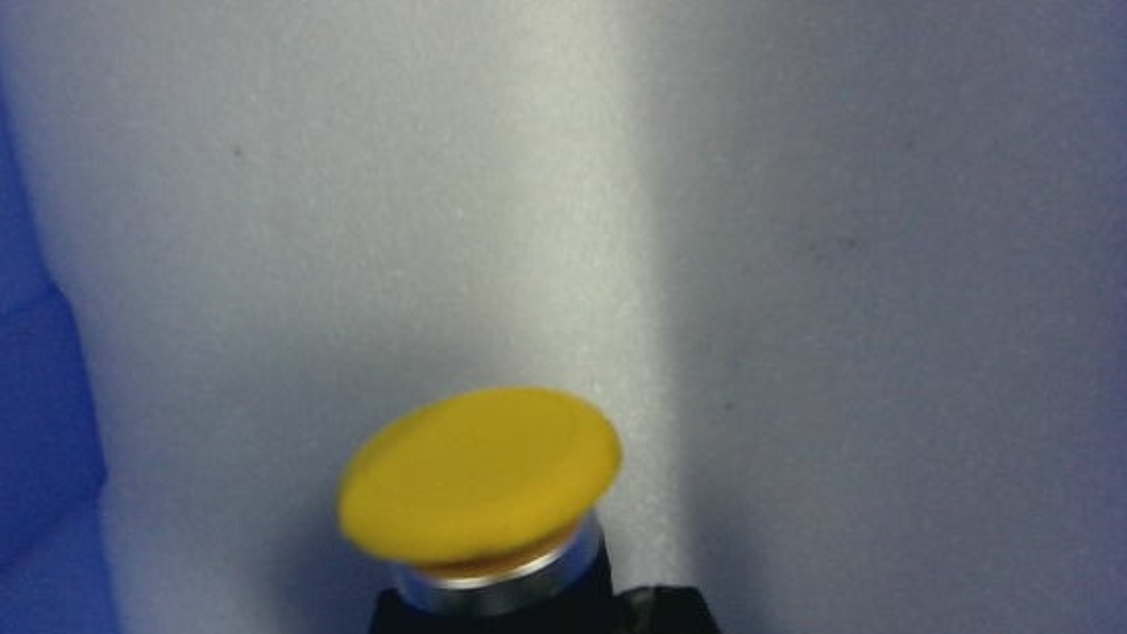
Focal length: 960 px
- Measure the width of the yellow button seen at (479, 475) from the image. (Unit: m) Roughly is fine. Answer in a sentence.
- The true width of the yellow button seen at (479, 475) is 0.04m.
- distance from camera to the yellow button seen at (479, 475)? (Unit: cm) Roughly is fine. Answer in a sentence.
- The camera sees the yellow button seen at (479, 475) at a depth of 13cm.
